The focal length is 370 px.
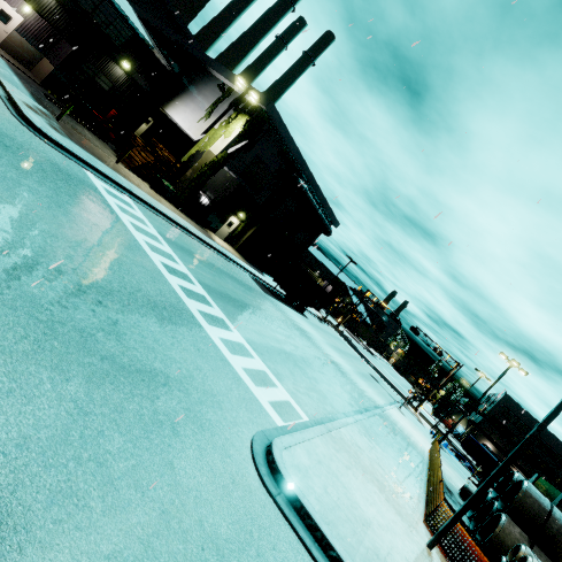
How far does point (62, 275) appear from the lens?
8283 millimetres

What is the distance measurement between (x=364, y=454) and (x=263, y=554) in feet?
29.2

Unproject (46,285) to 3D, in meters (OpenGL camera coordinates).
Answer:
(-4.49, -0.07, -7.51)

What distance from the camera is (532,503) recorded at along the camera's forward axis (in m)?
16.1

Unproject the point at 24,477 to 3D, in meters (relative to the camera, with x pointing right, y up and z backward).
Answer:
(-2.72, -2.09, -4.29)

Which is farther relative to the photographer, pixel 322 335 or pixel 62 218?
pixel 322 335

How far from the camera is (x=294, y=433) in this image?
1024 centimetres

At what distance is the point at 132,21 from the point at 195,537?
3308cm

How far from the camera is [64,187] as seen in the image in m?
13.1

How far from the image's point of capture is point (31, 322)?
635 centimetres

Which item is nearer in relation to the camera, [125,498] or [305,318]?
[125,498]

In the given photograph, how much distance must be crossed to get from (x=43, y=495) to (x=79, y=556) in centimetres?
74

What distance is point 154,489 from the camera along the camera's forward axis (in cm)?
549

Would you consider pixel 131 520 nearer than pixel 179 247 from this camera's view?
Yes

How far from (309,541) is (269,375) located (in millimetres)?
6861

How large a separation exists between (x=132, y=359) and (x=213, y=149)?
2313 cm

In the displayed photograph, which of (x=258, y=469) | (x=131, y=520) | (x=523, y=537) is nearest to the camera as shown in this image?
(x=131, y=520)

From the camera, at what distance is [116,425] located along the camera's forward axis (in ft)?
19.4

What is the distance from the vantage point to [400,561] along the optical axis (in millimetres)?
8957

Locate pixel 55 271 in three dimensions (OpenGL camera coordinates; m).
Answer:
(-4.72, 0.22, -8.18)

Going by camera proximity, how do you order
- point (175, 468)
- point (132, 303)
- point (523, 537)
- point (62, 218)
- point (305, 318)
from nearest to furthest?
point (175, 468), point (132, 303), point (62, 218), point (523, 537), point (305, 318)

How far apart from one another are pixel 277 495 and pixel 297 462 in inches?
56.5

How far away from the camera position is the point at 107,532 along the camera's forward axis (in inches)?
176
